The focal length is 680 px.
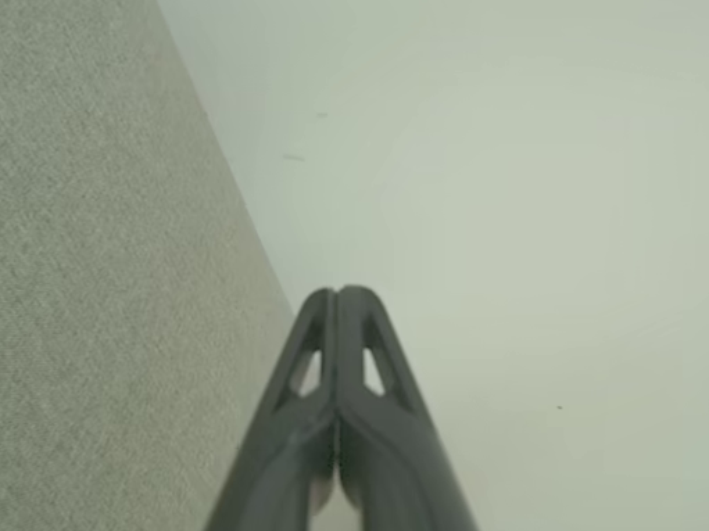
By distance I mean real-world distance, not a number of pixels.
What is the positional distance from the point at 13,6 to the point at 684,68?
45.6cm

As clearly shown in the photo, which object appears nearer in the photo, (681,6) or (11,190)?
(11,190)

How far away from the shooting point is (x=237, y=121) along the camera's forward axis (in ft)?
1.850

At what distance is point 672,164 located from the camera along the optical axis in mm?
540

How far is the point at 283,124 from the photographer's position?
565mm

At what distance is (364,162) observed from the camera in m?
0.573

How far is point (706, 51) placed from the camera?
50.1cm

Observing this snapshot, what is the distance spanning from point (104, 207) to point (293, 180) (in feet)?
0.958

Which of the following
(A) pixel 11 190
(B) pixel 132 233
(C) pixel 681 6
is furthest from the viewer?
(C) pixel 681 6

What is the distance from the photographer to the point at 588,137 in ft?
1.767

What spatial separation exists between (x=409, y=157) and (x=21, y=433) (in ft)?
1.346

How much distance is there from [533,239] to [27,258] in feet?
1.435

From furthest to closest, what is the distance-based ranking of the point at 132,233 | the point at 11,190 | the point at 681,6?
1. the point at 681,6
2. the point at 132,233
3. the point at 11,190

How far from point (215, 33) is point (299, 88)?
0.253 ft

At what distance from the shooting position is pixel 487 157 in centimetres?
55.3

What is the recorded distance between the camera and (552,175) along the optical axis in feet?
1.817

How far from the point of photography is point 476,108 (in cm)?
54.2

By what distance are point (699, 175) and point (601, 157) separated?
79 millimetres

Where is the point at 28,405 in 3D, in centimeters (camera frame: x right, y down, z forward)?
(-11.0, 4.7, 21.8)

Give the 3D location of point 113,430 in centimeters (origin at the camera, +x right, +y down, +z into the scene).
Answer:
(-9.9, 6.7, 26.8)

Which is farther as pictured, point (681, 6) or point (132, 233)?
point (681, 6)

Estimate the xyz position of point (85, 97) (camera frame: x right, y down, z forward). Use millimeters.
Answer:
(-122, -76, 301)
